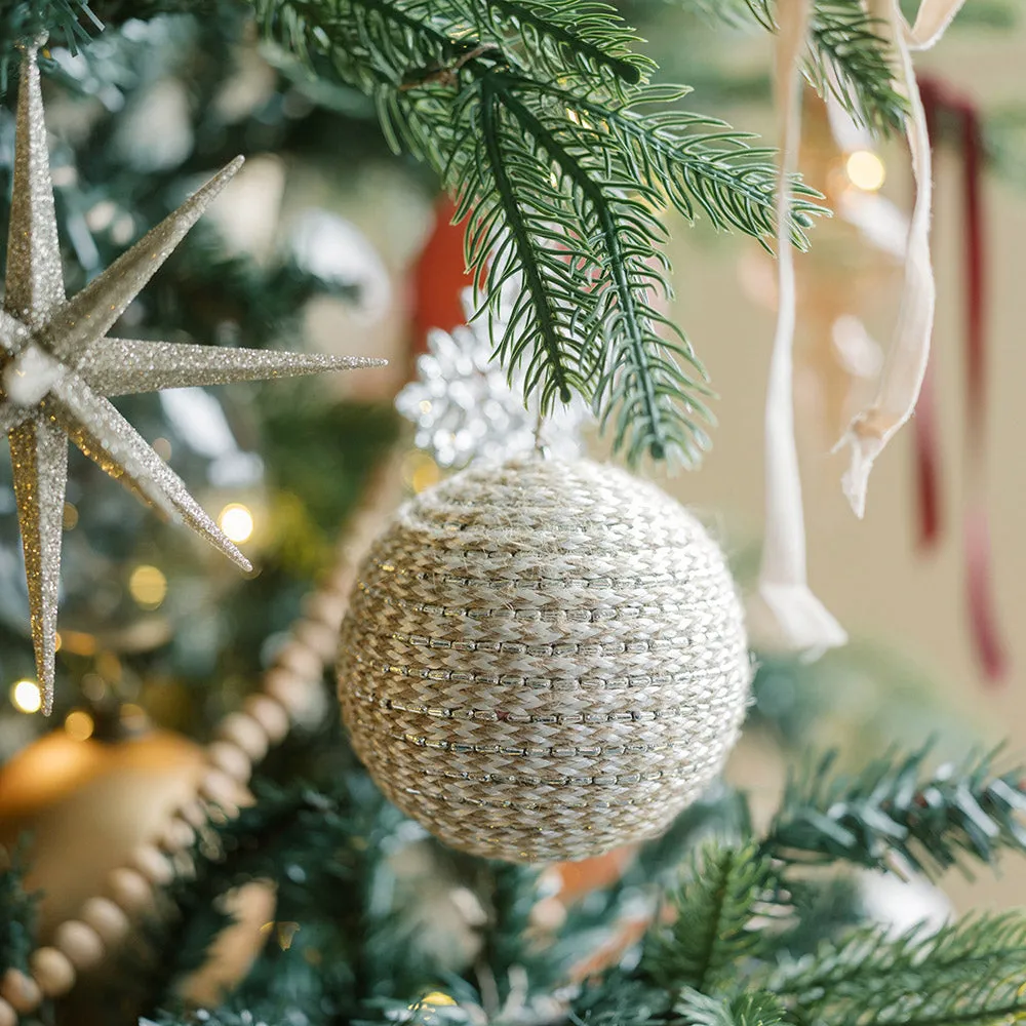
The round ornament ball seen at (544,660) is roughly 75 millimetres across.
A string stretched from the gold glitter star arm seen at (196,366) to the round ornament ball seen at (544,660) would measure 84 millimetres.
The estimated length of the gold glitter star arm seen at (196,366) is 56 millimetres.
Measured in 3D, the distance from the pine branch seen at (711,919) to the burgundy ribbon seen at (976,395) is 198 millimetres.
